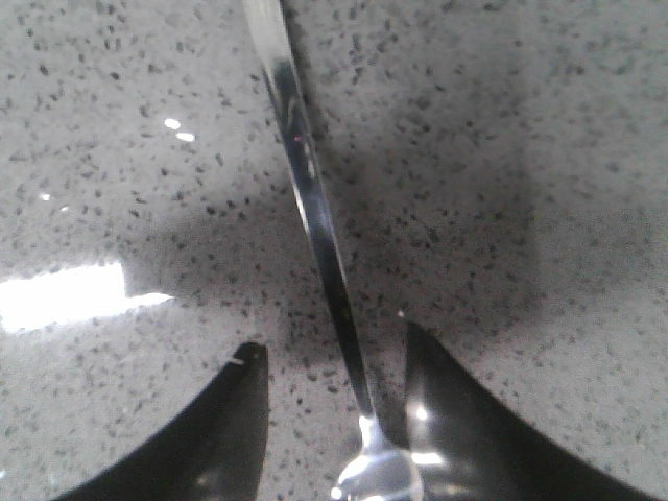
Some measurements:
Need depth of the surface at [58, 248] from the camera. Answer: 5.2 in
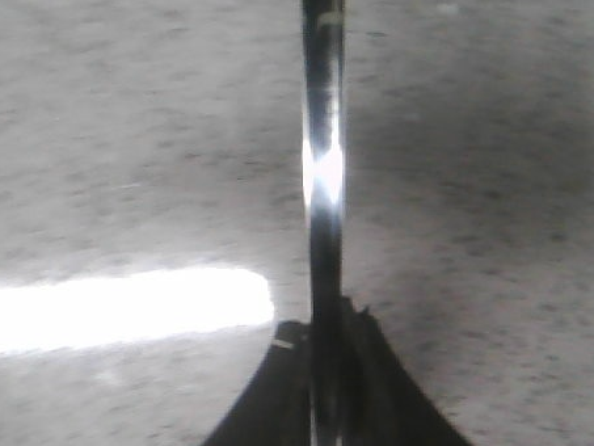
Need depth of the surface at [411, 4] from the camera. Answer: 8.2 in
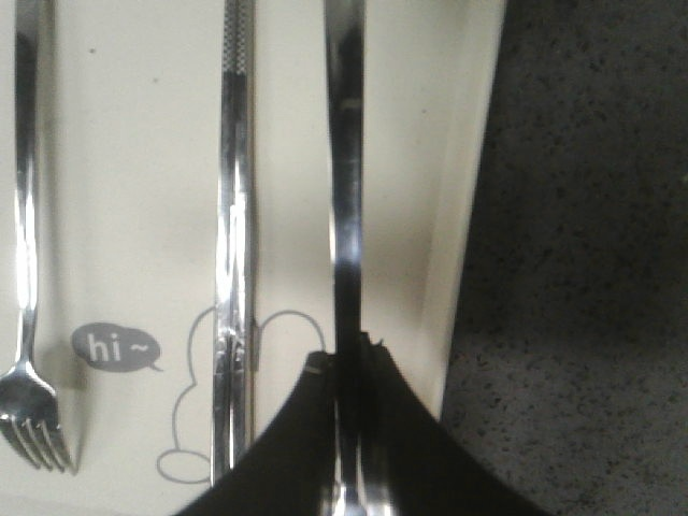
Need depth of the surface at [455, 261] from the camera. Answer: 6.6 in
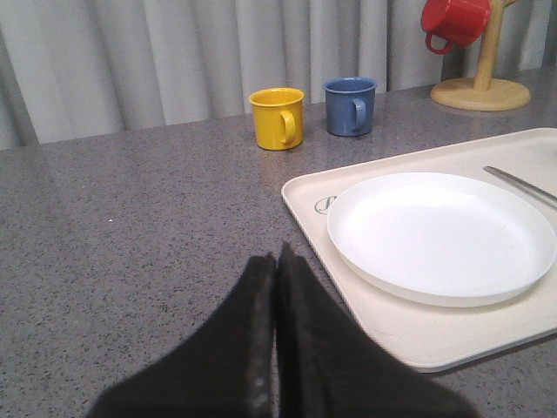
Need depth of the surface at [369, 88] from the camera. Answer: 23.4 in
